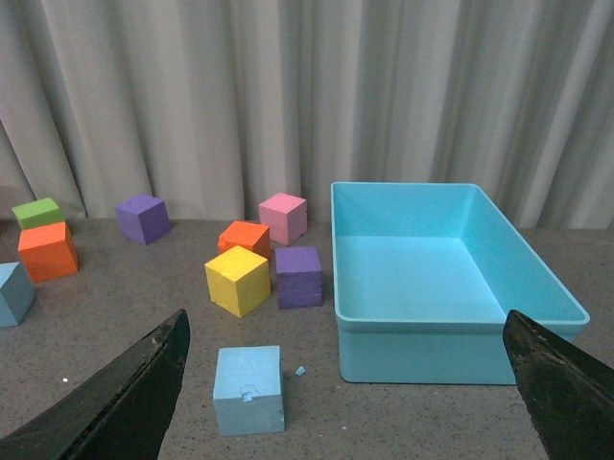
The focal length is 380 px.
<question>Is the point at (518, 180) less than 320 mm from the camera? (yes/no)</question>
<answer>no</answer>
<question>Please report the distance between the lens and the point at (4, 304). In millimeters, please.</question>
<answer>472 mm</answer>
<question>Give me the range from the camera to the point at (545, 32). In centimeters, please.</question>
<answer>59.2 cm</answer>
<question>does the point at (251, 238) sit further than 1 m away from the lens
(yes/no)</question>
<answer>no</answer>
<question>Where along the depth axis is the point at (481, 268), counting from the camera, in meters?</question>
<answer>0.582 m</answer>
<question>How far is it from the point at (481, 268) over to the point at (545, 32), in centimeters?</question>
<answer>38.5 cm</answer>
